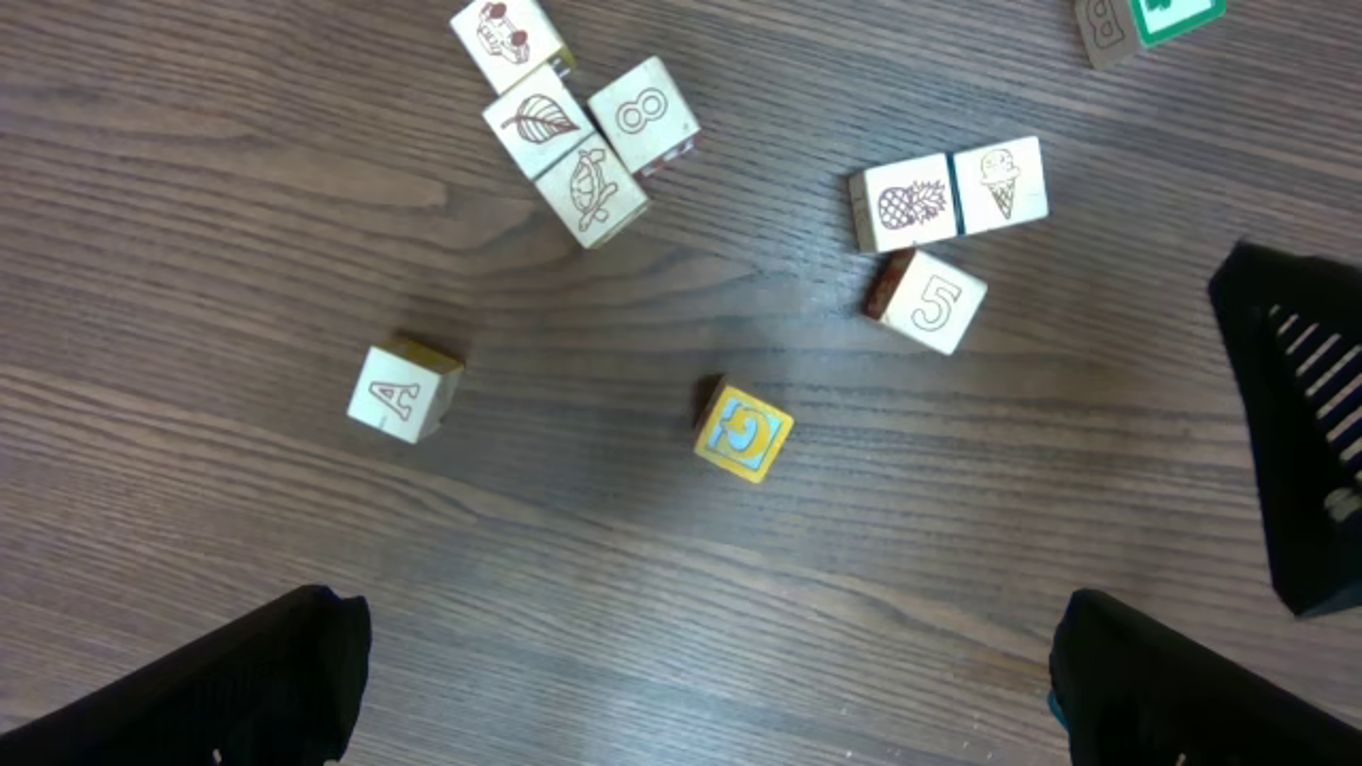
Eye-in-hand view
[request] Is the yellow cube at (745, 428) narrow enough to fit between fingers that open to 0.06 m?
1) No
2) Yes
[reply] 2
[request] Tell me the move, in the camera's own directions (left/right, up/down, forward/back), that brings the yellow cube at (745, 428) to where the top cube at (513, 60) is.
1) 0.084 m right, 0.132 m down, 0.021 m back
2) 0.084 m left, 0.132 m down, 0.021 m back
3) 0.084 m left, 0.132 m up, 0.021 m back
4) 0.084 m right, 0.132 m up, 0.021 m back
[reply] 3
